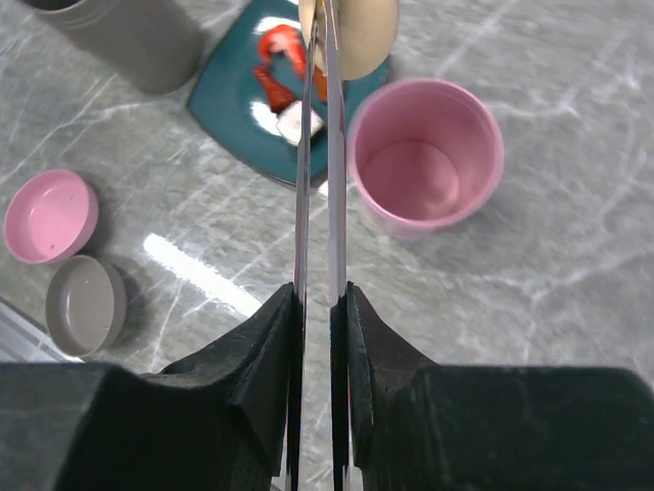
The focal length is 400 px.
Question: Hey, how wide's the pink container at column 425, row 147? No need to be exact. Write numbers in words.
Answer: Eleven centimetres.

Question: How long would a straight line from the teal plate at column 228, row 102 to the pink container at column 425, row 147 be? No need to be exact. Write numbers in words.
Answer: Twenty-two centimetres.

